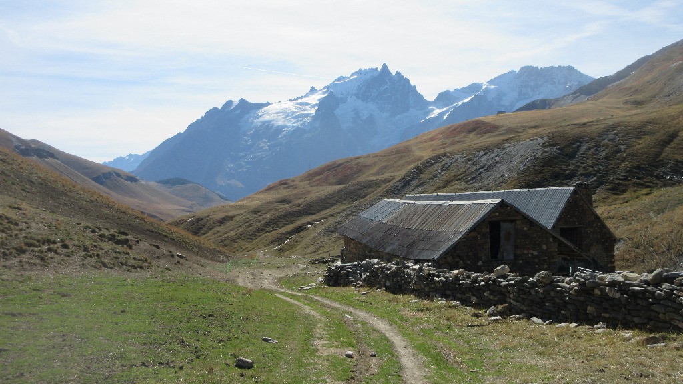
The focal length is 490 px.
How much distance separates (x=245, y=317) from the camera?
18094mm

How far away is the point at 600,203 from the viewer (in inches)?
2239

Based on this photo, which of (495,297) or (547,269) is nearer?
(495,297)

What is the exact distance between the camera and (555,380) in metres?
10.9

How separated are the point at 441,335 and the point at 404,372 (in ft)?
15.5

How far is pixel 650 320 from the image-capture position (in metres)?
13.5

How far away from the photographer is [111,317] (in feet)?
48.1

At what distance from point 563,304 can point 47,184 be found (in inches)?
1675

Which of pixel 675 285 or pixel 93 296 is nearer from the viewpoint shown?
pixel 675 285

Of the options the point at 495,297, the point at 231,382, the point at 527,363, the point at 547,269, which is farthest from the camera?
the point at 547,269

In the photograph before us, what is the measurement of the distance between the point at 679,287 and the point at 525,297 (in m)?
5.55

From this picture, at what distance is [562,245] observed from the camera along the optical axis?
1164 inches

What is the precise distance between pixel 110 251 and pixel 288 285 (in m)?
13.3

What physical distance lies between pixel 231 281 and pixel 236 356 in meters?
24.0

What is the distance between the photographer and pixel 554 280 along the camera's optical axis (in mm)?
16844

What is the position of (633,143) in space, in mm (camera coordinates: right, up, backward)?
(44186, 7306, -73875)

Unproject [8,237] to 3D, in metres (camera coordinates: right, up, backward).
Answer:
(-16.32, -2.24, -23.95)

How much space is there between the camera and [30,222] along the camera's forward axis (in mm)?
28094

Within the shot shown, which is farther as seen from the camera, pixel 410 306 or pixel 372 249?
pixel 372 249

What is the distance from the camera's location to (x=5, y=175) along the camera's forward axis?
127 feet

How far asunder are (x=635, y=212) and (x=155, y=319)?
47554 millimetres

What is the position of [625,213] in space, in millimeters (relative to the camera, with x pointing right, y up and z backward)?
(28257, -2092, -48688)

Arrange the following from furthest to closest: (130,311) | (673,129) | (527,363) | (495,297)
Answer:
(673,129) → (495,297) → (130,311) → (527,363)
